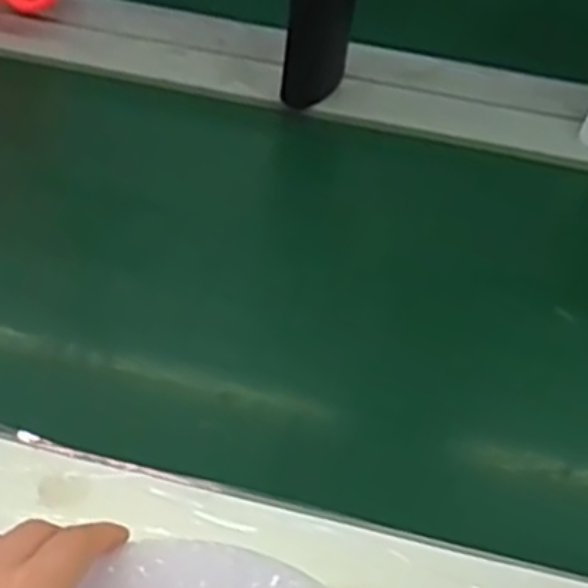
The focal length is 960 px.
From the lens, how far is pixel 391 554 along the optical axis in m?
0.427

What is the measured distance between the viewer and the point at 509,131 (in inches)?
26.12

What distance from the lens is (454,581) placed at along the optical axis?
42.5 cm

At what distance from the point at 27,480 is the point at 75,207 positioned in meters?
0.292

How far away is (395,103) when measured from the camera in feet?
2.201

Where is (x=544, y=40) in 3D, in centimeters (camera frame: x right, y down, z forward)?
(26.9, -27.0, 113.1)

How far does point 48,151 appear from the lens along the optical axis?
672 mm

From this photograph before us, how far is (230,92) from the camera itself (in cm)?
65.0

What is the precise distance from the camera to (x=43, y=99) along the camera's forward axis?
664mm

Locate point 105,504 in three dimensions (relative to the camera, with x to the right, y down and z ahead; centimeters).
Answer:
(-8.8, 9.7, 43.3)

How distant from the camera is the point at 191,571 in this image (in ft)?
1.250

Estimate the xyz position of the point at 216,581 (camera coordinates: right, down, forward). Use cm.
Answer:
(-3.1, 11.7, 37.9)

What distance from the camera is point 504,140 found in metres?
0.659
